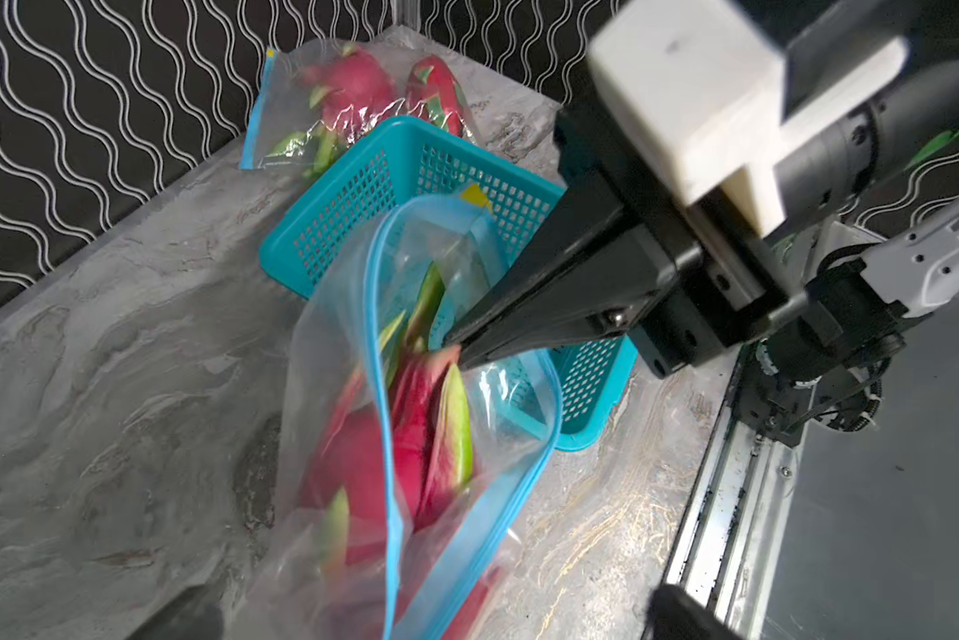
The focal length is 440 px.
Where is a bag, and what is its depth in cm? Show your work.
Location: (334, 87)
Edges: (250, 121), (455, 79)
Size in pixels = √((455 - 250)² + (121 - 79)²) = 209 px
Physical size ≈ 27.1 cm
Depth = focal length × physical size / size in pixels = 440 × 27.1 / 209 = 57.1 cm
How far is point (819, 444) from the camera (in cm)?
49.0
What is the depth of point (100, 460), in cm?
42.5
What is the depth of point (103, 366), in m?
0.466
